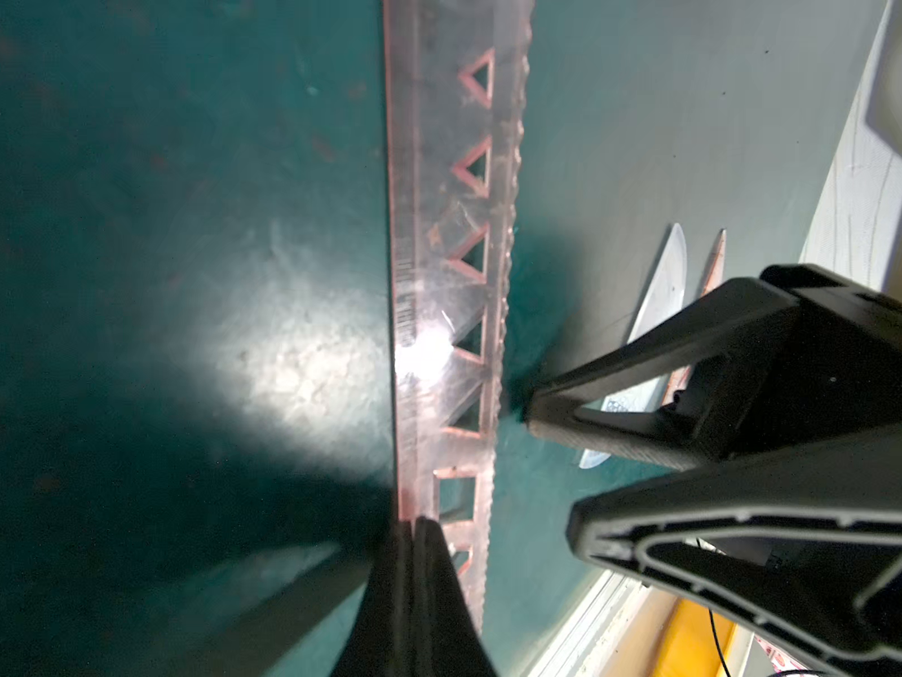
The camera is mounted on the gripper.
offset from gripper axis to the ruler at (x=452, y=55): right by 0.2 inches, then up by 3.9 inches
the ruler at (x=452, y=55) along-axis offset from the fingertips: 0.6 inches
